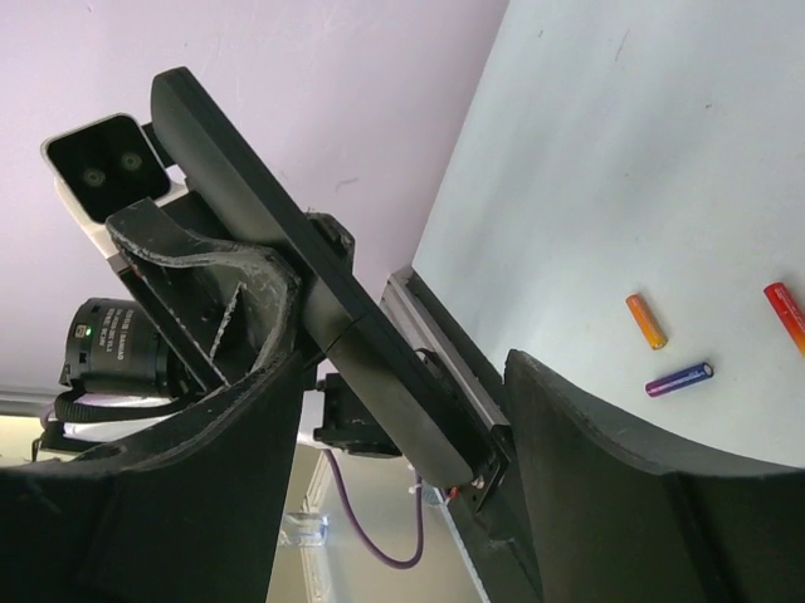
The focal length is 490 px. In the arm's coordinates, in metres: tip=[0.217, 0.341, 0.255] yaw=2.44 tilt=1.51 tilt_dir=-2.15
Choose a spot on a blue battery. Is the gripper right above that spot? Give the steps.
Blue battery: pixel (697, 373)
Spot straight below the gripper: (403, 360)
Offset right in the image ≈ -0.047 m (measured parallel to the ground, though from here the point appears right of the landing spot)
Offset up in the image ≈ 0.054 m (measured parallel to the ground, though from here the point appears below the landing spot)
Image right, in the arm's axes = (cos(yaw), sin(yaw)) = (cos(2.44), sin(2.44)) = (-0.764, 0.645)
Image up, in the arm's axes = (-sin(yaw), cos(yaw)) = (-0.645, -0.764)
Move = offset right * image right + offset up * image up = -0.047 * (-0.764, 0.645) + 0.054 * (-0.645, -0.764) = (0.001, -0.072) m
New position = tip + move = (0.217, 0.341) + (0.001, -0.072) = (0.218, 0.269) m
Length of the move = sqrt(0.001^2 + (-0.072)^2) = 0.072 m
Lined up (within 0.02 m)? 0.072 >= 0.02, so no
